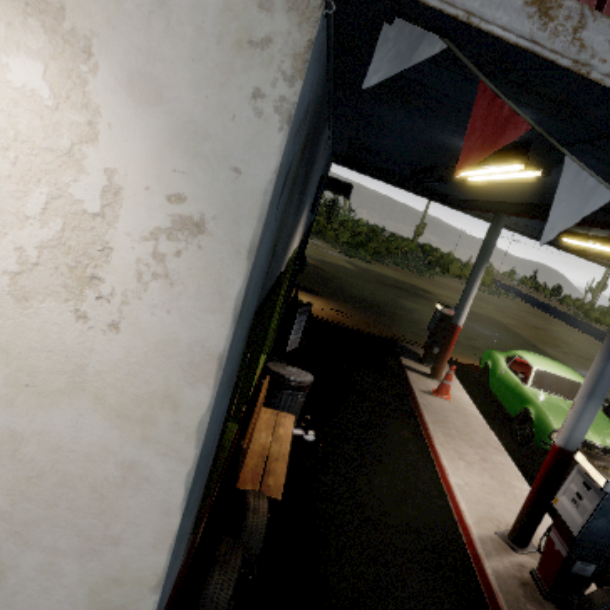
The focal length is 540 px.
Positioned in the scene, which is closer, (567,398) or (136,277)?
(136,277)

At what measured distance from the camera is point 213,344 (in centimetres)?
224

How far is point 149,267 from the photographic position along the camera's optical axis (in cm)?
220

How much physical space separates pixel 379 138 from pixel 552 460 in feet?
18.1

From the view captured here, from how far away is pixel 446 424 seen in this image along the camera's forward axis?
929 centimetres

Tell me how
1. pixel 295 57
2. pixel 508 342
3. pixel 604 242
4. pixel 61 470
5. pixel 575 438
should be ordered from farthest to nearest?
pixel 508 342 → pixel 604 242 → pixel 575 438 → pixel 61 470 → pixel 295 57

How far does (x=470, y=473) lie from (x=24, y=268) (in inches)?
272

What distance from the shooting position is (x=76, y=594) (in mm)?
2515

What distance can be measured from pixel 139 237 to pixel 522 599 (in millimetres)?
5096

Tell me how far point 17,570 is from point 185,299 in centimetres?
153

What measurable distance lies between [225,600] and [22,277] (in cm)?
260

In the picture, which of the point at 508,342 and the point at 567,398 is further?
the point at 508,342

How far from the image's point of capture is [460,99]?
14.4ft

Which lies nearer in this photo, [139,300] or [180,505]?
[139,300]

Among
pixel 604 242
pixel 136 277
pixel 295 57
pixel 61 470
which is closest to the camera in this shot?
pixel 295 57

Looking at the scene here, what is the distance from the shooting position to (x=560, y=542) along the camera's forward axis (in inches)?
199

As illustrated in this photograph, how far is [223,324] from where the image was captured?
2.23 meters

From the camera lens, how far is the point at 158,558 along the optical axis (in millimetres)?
2459

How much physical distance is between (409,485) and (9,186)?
6.24 m

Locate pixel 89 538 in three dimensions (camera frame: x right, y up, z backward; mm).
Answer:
(-965, -1078, -2453)

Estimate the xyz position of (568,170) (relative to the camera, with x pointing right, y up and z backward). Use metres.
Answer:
(1.19, 0.59, -2.38)

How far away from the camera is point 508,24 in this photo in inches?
77.4

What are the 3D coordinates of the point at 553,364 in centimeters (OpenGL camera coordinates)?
(564, -137, -1141)
